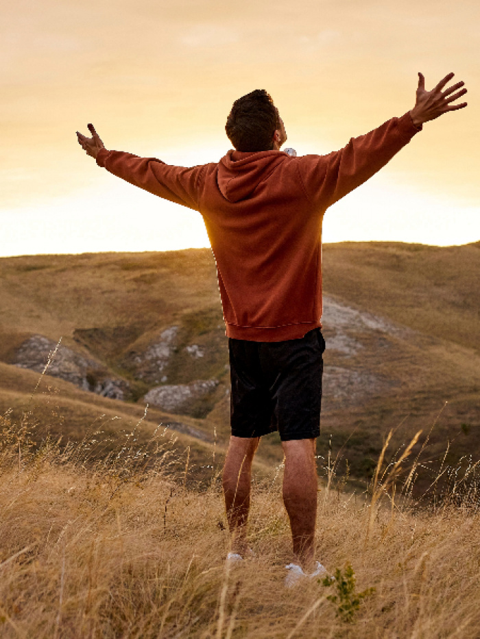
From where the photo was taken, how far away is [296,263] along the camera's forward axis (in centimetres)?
328

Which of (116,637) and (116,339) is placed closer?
(116,637)

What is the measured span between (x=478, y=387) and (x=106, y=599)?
93.4 ft

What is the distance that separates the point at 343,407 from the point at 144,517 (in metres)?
23.8

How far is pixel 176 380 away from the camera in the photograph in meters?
34.3

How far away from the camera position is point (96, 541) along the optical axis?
8.90ft

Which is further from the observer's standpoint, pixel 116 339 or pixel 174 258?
pixel 174 258

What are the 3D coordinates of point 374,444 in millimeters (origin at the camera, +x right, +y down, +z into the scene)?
(4978, 4636, 23266)

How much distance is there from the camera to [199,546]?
317 cm

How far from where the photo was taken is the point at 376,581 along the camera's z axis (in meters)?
3.08

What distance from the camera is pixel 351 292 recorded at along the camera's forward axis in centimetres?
4609

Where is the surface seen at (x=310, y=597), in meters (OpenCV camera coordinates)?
(0.31, 1.22, 2.76)

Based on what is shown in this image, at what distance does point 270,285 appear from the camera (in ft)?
11.1

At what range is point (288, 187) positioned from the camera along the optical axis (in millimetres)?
3178

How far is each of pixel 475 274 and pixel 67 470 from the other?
54048 millimetres

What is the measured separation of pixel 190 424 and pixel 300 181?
19.1 m

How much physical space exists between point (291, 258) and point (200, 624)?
1789 millimetres

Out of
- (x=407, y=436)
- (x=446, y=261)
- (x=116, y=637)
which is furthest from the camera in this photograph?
(x=446, y=261)

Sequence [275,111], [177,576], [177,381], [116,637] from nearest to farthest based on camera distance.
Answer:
[116,637] → [177,576] → [275,111] → [177,381]

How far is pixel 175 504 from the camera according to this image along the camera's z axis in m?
4.80

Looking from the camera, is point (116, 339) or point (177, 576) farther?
point (116, 339)

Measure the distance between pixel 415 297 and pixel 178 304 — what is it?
18188 mm

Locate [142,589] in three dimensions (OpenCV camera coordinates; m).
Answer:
(-0.40, 1.10, 2.56)
